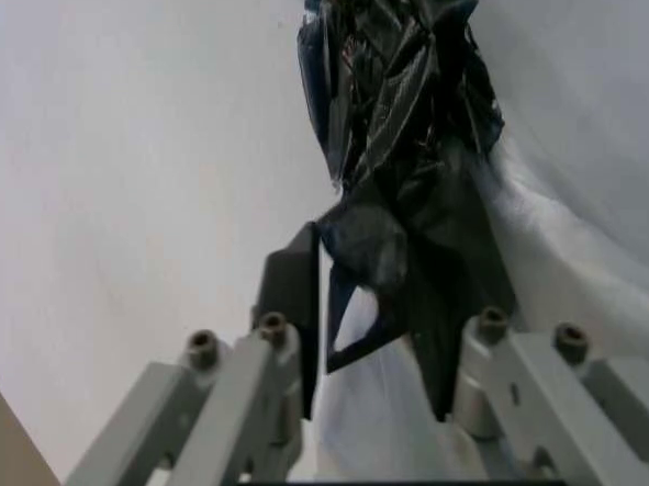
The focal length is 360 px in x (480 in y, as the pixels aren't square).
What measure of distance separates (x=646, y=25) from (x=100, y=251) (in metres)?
0.342

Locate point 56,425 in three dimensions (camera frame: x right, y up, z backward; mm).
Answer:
(-396, -202, -512)

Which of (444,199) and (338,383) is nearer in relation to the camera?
(444,199)

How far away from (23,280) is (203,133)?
342mm

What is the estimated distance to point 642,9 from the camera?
106mm

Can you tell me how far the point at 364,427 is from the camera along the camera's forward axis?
184 millimetres

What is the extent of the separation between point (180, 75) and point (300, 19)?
79mm

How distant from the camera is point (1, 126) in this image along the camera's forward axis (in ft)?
0.987

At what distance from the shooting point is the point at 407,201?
4.47 inches

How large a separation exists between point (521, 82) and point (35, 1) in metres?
0.288

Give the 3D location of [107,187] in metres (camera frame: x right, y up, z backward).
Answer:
(-0.160, 0.031, -0.257)

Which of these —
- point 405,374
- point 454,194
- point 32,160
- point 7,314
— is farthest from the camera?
point 7,314

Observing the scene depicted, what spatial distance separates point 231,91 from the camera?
0.592 feet

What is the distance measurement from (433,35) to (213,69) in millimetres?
117

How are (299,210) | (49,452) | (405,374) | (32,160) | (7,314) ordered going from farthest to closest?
1. (49,452)
2. (7,314)
3. (32,160)
4. (299,210)
5. (405,374)

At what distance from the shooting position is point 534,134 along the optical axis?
127mm

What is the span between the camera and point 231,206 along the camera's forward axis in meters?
0.205

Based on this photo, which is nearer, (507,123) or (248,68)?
(507,123)

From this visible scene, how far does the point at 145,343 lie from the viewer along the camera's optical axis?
11.99 inches

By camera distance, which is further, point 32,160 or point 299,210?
point 32,160

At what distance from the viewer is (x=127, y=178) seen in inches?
9.54

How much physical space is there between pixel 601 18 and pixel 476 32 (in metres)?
0.036

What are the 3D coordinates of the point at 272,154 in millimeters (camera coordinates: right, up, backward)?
(-27, 34, -181)
